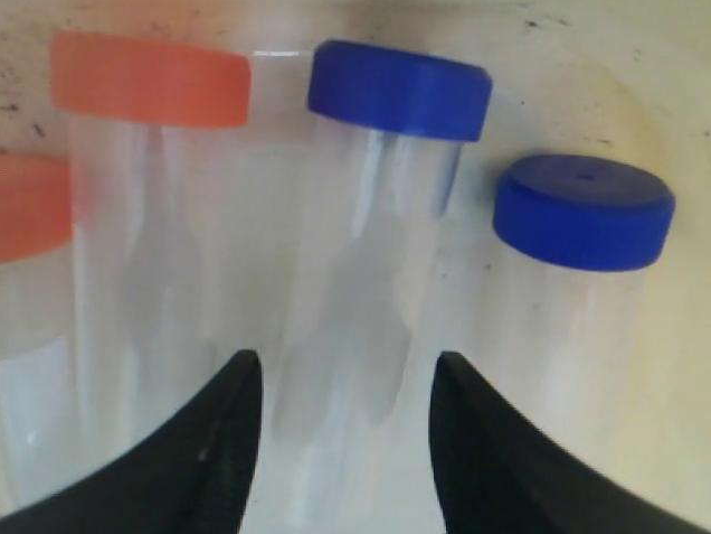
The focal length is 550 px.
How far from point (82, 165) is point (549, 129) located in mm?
101

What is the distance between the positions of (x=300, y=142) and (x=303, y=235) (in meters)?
0.021

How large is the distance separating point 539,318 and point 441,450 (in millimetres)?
47

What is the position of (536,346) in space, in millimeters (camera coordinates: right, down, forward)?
(46, 20, 143)

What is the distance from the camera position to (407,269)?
0.133m

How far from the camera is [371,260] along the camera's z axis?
132 mm

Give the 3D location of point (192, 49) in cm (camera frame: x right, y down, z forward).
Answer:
(-3.0, -4.0, 10.1)

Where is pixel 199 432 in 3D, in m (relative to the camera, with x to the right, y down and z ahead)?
(-0.023, 0.024, 0.083)

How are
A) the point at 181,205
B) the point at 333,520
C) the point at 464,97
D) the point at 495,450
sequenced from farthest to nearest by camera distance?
the point at 333,520 → the point at 181,205 → the point at 464,97 → the point at 495,450

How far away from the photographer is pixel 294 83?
0.376ft

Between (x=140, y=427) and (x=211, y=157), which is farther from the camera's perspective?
(x=140, y=427)

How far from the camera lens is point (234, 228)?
0.125 metres

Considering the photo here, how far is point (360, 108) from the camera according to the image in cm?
9.8

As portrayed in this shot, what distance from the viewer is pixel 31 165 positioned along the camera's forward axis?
0.357ft

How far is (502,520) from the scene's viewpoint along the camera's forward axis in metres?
0.075

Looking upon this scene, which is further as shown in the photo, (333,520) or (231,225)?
(333,520)

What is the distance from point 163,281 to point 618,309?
0.354 ft

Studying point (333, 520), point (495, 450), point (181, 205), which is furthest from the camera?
point (333, 520)

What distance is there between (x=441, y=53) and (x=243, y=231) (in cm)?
5.8

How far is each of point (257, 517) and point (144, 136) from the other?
10.6 centimetres

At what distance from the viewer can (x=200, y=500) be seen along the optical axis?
7.0 cm

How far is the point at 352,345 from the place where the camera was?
0.139 meters

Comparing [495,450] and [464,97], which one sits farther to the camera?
[464,97]
